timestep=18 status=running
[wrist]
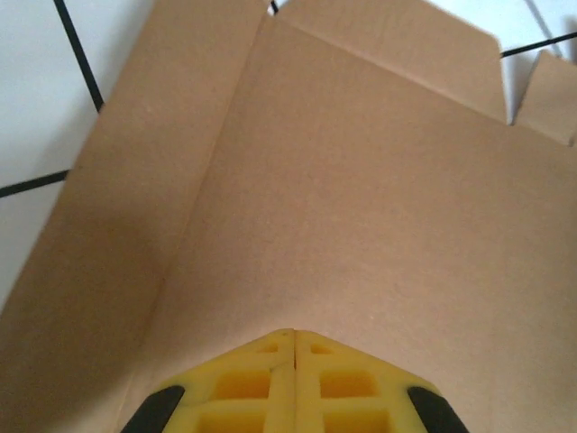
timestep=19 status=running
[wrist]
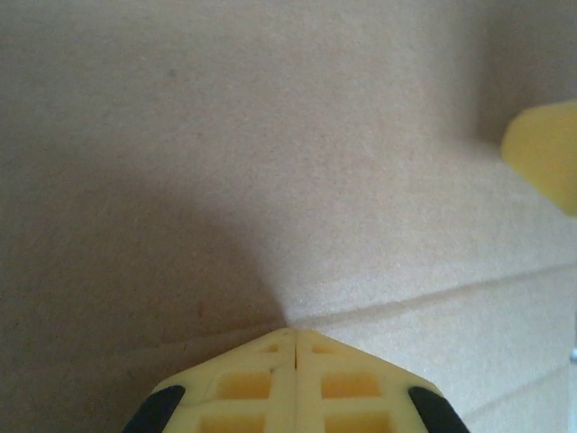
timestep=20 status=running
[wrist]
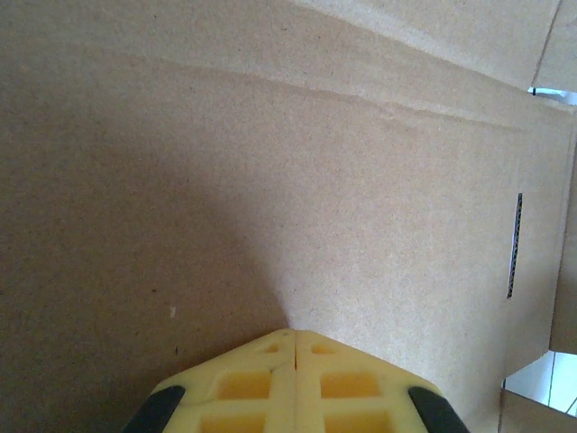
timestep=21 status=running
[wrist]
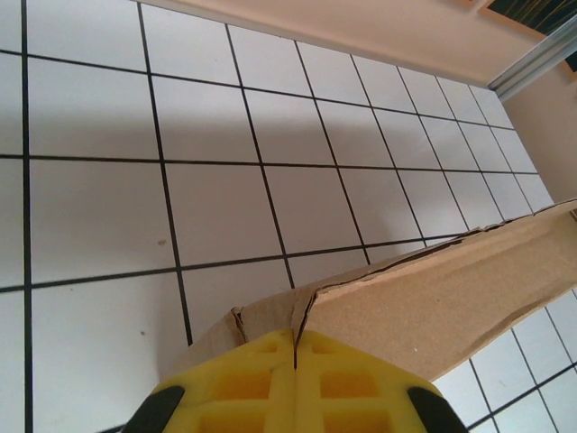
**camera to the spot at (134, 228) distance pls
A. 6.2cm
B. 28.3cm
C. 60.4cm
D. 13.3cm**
B. 28.3cm

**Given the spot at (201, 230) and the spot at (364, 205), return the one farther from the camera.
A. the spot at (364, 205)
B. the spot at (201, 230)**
A. the spot at (364, 205)

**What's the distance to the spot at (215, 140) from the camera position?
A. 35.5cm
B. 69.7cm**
A. 35.5cm

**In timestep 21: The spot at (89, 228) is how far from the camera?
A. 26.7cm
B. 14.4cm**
A. 26.7cm

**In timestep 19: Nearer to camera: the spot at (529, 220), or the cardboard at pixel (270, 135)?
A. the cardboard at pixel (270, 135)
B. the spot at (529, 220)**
A. the cardboard at pixel (270, 135)

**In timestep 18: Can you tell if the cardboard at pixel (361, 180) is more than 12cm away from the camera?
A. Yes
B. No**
A. Yes

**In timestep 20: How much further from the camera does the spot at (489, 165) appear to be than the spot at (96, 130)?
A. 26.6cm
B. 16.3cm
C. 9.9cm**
C. 9.9cm

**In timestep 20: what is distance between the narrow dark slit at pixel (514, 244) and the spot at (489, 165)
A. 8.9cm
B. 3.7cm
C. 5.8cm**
C. 5.8cm

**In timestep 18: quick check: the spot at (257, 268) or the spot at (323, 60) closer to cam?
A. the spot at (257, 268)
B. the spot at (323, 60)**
A. the spot at (257, 268)

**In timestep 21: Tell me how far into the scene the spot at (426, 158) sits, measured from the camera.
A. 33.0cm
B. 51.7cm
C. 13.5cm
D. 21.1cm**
B. 51.7cm

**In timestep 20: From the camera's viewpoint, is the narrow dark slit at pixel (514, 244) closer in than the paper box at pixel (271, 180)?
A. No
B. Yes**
A. No

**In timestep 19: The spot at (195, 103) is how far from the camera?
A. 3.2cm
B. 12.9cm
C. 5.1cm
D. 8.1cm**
D. 8.1cm

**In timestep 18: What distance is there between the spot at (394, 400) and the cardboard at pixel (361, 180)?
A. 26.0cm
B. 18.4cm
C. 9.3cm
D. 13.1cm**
D. 13.1cm

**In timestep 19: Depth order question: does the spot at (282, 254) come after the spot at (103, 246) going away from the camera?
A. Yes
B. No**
A. Yes

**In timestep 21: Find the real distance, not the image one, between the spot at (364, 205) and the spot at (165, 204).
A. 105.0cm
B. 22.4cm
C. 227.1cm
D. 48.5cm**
B. 22.4cm

